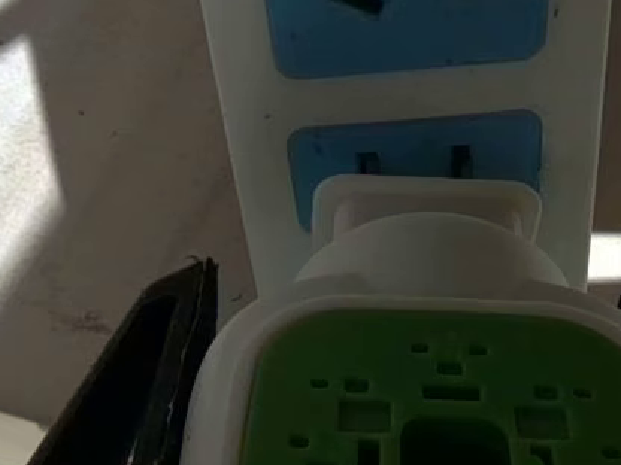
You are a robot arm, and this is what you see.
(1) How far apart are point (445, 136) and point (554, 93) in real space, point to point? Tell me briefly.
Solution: About 15 mm apart.
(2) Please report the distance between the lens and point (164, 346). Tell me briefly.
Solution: I'd estimate 110 mm.
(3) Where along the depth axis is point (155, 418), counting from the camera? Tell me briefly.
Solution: Looks like 98 mm.
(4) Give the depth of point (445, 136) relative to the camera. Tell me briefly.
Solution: 130 mm, roughly.
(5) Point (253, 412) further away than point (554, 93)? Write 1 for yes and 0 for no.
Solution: 0
